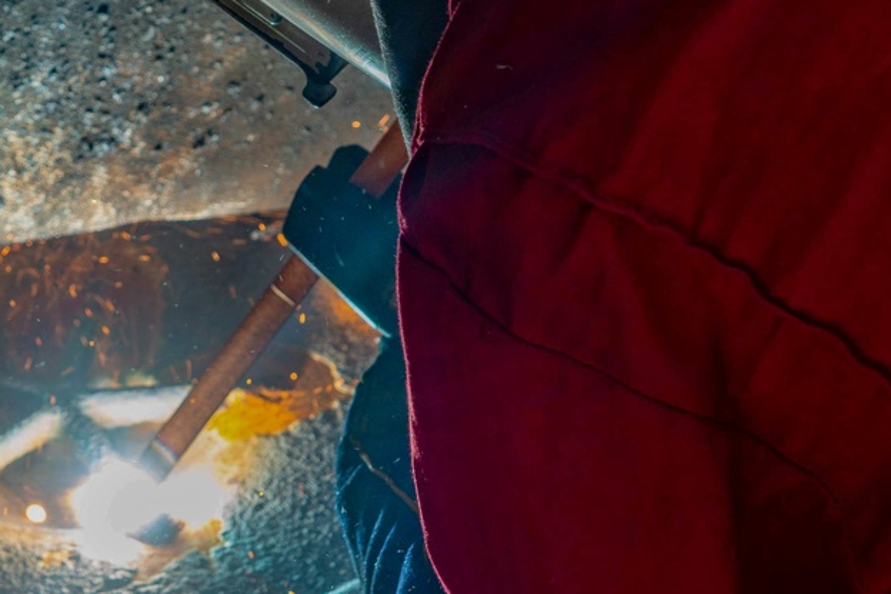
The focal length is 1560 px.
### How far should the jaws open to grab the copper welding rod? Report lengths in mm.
18 mm

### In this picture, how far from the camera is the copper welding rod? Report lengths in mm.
851 mm

